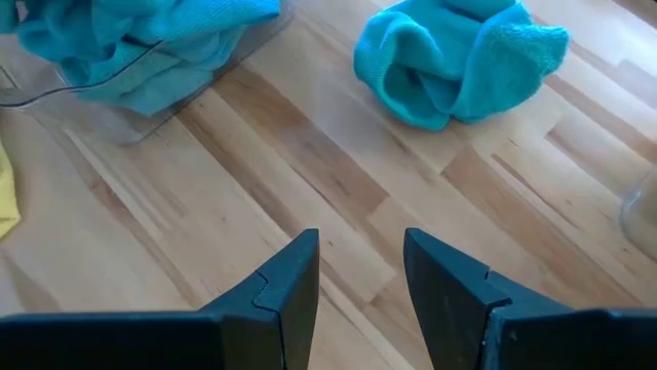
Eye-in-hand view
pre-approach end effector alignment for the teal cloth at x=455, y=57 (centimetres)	8.5 to the right / 5.9 up
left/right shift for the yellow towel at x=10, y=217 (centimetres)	30.3 to the left
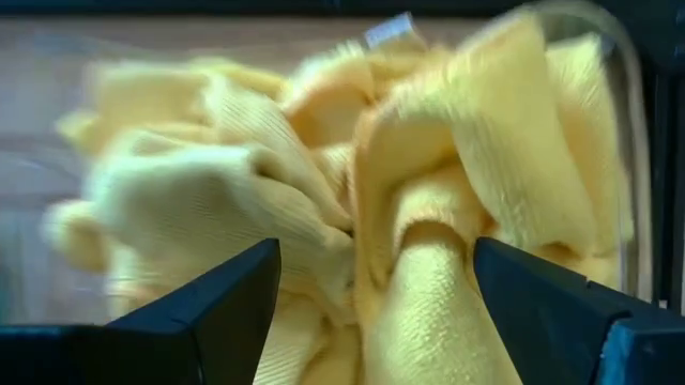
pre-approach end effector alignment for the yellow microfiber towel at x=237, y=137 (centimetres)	4.9 to the left / 3.2 up
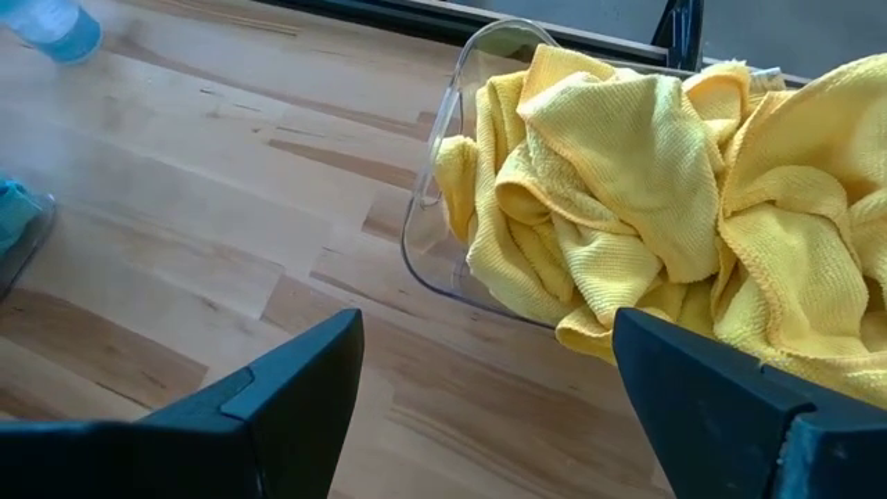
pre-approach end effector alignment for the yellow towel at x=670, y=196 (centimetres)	9.3 to the right / 0.6 up
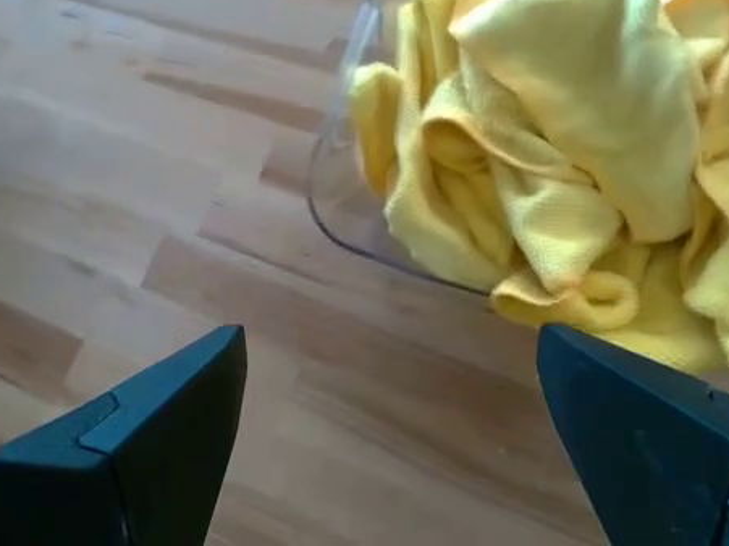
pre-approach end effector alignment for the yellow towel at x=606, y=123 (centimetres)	9.1 to the right / 3.3 up
